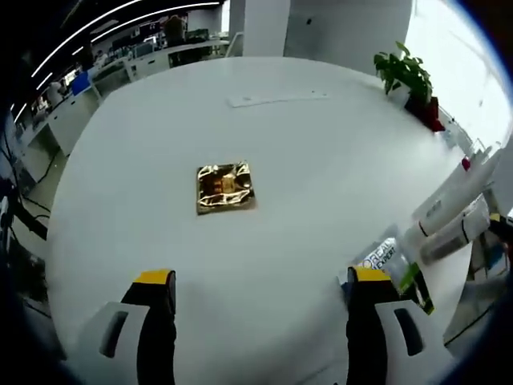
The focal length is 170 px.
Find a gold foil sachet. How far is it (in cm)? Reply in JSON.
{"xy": [223, 184], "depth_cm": 19.3}
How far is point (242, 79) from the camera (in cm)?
41.6
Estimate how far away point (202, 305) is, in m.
0.118
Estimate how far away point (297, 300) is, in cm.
12.6
